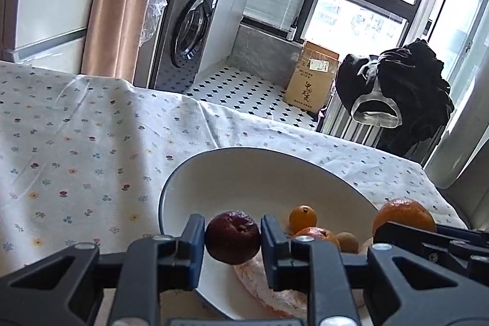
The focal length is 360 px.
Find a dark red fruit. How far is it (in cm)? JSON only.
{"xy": [231, 239], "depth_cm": 13.1}
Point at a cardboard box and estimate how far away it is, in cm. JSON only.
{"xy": [308, 90], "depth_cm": 245.9}
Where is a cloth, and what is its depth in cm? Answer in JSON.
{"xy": [9, 163], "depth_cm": 27.0}
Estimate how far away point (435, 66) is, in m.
1.09
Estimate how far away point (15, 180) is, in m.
0.26
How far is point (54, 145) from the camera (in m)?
0.31
